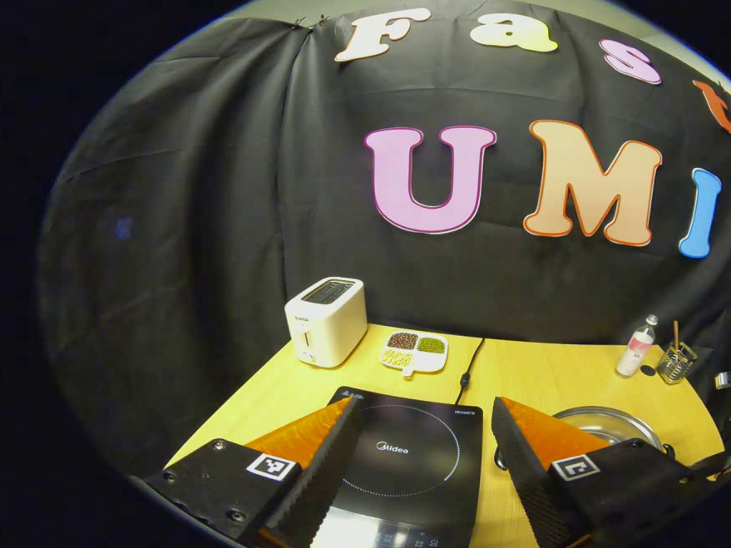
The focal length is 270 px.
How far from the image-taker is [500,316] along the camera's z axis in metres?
0.575

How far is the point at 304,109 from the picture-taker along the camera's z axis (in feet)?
1.983

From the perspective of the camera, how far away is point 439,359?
53.3cm

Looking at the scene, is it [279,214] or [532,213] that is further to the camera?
[279,214]

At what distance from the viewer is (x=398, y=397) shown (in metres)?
0.392

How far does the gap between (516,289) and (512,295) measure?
18 mm

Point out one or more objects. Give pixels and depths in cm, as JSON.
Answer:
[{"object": "cooktop", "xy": [402, 461], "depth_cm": 27.3}, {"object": "white toaster", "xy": [326, 319], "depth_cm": 49.5}]

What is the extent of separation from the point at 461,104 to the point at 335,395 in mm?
699

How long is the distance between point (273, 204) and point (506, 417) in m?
0.738

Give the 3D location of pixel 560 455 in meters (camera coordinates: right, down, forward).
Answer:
(0.069, 0.080, 0.058)

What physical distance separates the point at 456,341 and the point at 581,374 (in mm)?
330

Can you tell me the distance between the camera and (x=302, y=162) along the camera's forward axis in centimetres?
64.6

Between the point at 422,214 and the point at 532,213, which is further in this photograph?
the point at 422,214

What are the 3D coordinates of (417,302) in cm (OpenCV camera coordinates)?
(12.7, 8.0, 64.8)

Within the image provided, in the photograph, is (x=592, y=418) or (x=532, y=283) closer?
(x=592, y=418)

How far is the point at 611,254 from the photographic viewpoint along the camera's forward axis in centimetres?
41.0

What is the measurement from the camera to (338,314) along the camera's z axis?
1.710 ft

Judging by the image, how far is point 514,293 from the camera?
54.4 centimetres
